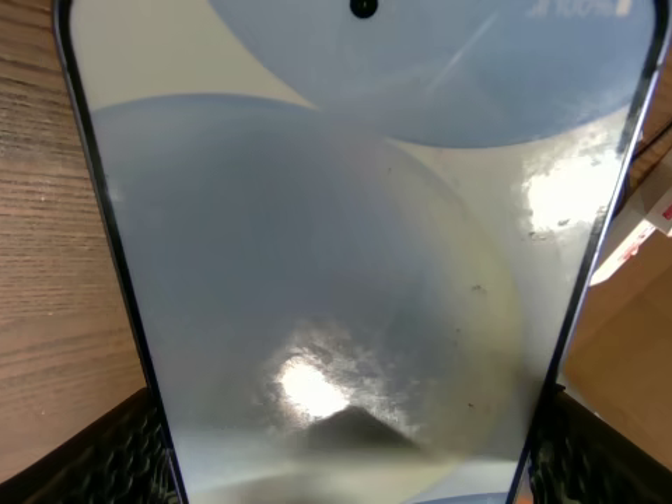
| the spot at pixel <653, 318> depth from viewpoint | 76.8 centimetres. |
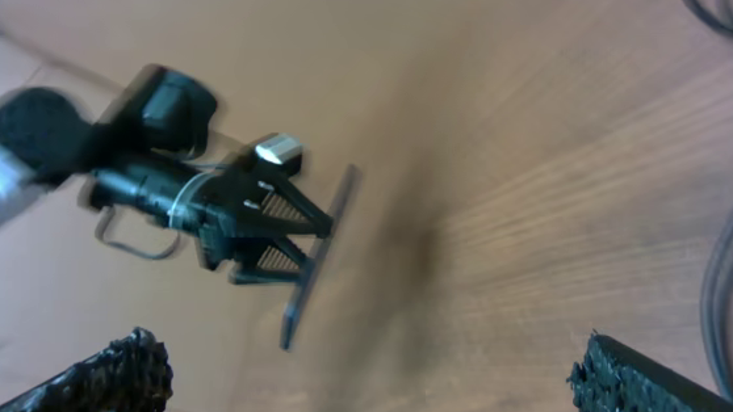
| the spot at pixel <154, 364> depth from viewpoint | 9.0 centimetres. |
